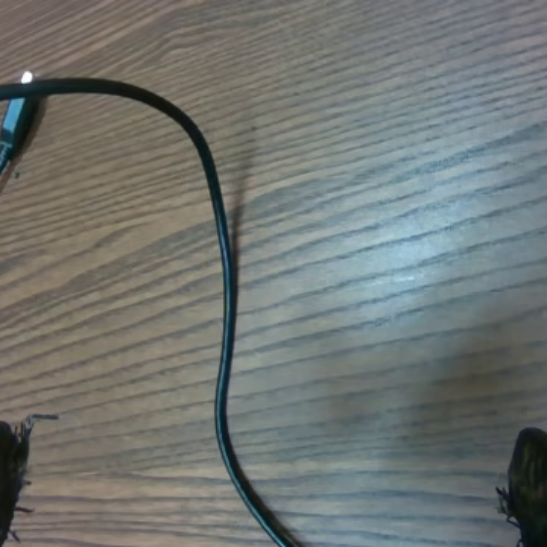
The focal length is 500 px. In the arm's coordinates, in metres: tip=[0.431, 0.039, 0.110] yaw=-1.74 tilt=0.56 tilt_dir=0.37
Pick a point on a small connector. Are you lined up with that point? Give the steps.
Small connector: at (23, 122)
Where the gripper would land: (360, 366)
Error right in the picture ≈ -0.179 m
Error up in the picture ≈ 0.121 m
Picture right, in the arm's axes = (cos(yaw), sin(yaw)) = (cos(-1.74), sin(-1.74)) = (-0.168, -0.986)
Picture up, in the arm's axes = (-sin(yaw), cos(yaw)) = (0.986, -0.168)
Move = error right · picture right + error up · picture up = -0.179 · (-0.168, -0.986) + 0.121 · (0.986, -0.168) = (0.149, 0.156) m
Goal = tip + move = (0.431, 0.039) + (0.149, 0.156) = (0.580, 0.195) m
Length of the move = √(0.149² + 0.156²) = 0.216 m
Lined up (within 0.02 m)? 0.216 ≥ 0.02, so no
